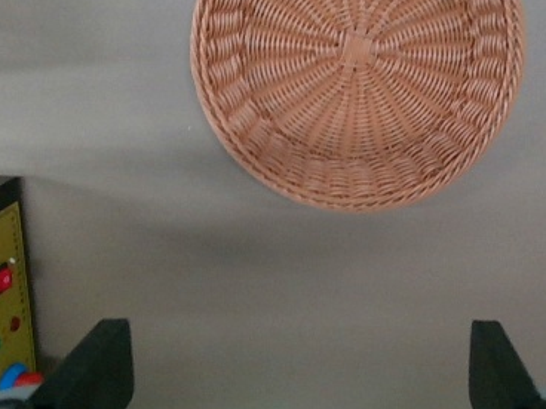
Question: how much distance between gripper fingers and the woven basket at 359,40
I need it in inches. Roughly is fine. Answer in JSON.
Answer: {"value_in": 16}

